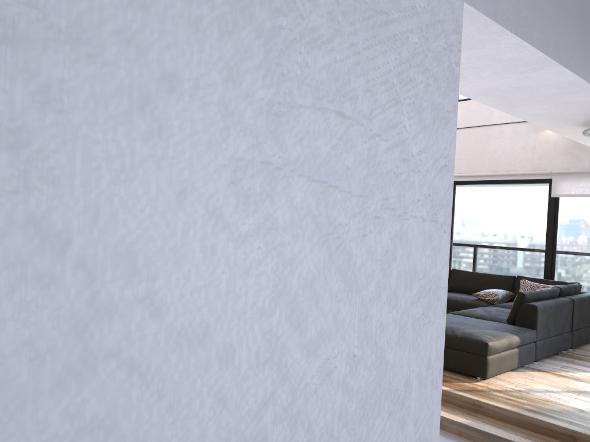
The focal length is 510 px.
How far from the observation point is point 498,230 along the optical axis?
301 inches

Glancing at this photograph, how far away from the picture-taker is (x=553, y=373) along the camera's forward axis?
473cm

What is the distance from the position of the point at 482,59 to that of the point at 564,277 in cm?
565

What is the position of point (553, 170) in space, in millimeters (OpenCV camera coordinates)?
(3554, -808, 7011)

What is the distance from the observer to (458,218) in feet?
26.6

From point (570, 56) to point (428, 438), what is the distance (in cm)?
266

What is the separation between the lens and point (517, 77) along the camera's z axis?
2512mm

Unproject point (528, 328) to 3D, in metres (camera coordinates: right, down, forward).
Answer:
(2.30, 0.98, 5.05)

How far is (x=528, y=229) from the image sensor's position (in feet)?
24.0

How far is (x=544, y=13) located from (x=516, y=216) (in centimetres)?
578

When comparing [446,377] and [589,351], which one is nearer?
[446,377]

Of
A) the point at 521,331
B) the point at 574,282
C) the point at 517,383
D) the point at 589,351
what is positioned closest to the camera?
the point at 517,383

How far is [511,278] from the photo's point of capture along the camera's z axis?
22.8 feet

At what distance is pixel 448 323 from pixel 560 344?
1.52 meters

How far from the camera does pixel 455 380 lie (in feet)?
14.3

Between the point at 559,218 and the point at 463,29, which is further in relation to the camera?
the point at 559,218

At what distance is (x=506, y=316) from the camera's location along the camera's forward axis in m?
5.53

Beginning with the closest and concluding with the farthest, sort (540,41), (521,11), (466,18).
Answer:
(466,18) < (521,11) < (540,41)

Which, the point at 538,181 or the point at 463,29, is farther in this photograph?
the point at 538,181

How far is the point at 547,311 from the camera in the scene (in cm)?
515

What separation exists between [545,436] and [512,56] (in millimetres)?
2639

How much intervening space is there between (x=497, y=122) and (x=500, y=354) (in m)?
4.30

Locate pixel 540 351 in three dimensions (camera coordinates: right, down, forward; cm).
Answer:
(244, 122, 508)
